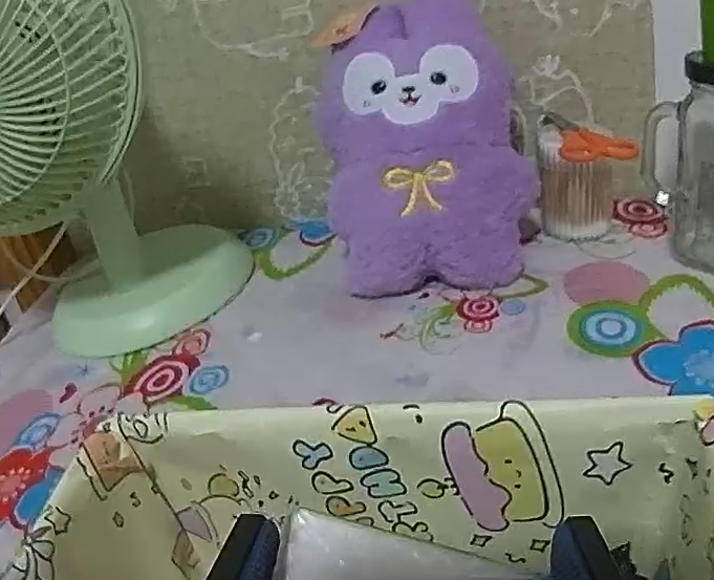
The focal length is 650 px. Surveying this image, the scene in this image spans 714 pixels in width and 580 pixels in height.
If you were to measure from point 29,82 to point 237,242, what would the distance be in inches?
9.36

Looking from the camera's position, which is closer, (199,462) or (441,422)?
(441,422)

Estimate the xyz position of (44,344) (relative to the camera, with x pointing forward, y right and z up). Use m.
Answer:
(0.478, -0.253, -0.038)

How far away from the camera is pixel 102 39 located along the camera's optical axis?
0.319 meters

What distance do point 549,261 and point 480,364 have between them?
0.119 meters

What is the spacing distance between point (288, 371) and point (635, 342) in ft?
0.664

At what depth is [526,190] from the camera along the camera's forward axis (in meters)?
0.417

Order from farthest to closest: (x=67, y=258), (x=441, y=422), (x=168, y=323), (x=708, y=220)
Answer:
1. (x=67, y=258)
2. (x=168, y=323)
3. (x=708, y=220)
4. (x=441, y=422)

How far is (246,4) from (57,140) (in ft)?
0.730

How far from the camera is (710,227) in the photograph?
36.6 cm

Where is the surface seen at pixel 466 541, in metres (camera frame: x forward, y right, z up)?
(0.189, 0.034, -0.079)

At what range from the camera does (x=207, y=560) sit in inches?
8.77

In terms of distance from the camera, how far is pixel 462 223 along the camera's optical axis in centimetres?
39.9

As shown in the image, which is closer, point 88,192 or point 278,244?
point 88,192

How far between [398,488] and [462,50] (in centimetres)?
32.6

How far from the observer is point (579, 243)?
0.445 m

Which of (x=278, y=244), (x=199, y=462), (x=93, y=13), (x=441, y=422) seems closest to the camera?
(x=441, y=422)

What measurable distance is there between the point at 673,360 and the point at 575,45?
27.0 centimetres

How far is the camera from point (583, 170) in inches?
16.69

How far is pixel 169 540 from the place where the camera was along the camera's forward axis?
0.211 m

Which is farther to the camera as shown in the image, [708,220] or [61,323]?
[61,323]

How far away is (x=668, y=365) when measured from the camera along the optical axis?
315 millimetres

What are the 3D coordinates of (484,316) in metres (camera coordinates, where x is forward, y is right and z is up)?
(0.389, 0.078, -0.016)
